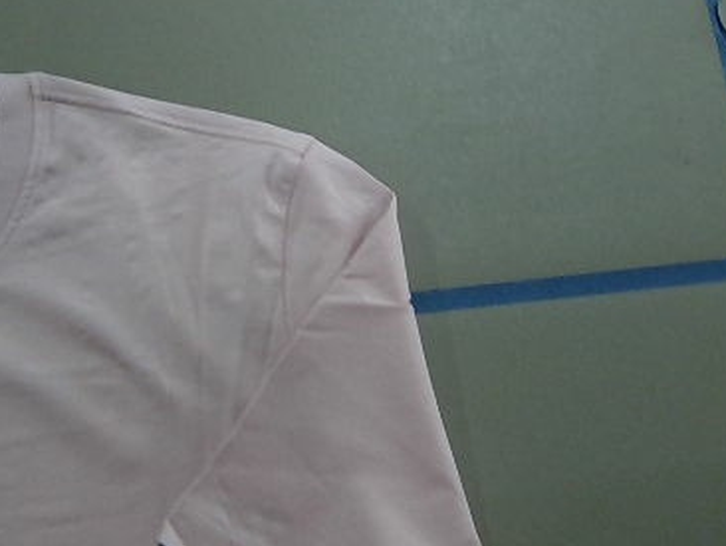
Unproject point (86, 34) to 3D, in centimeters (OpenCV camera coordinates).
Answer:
(-13.2, -11.4, 43.2)

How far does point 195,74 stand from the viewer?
427 mm

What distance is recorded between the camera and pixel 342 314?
397 mm

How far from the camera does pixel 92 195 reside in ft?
1.349

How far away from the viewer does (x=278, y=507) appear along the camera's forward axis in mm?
377

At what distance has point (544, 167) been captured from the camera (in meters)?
0.416

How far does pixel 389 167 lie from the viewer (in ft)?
1.366

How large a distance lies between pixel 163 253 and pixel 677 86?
0.822 feet

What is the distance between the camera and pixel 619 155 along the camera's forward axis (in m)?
0.418

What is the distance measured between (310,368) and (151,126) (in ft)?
0.440

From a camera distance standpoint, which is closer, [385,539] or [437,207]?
[385,539]

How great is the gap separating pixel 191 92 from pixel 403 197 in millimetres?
112

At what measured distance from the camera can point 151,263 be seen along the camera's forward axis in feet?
1.321

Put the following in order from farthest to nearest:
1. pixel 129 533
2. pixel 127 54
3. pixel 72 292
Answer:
pixel 127 54, pixel 72 292, pixel 129 533

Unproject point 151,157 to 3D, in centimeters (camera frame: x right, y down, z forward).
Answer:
(-9.6, -5.2, 41.6)

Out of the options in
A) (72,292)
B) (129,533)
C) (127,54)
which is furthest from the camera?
(127,54)

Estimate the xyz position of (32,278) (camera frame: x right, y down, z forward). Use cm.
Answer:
(-14.3, 0.2, 40.0)

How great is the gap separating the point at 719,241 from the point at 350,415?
0.594 ft

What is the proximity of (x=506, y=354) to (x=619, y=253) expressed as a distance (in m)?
0.069

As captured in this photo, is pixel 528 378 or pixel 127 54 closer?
pixel 528 378

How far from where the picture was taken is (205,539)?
1.222 ft

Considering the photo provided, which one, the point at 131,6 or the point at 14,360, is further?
the point at 131,6
